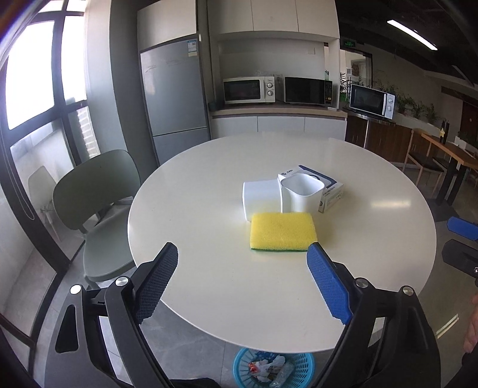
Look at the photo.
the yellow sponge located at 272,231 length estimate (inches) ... 3.6
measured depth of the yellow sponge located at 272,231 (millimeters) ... 246
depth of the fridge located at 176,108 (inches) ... 50.3
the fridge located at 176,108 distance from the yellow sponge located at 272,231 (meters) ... 1.394
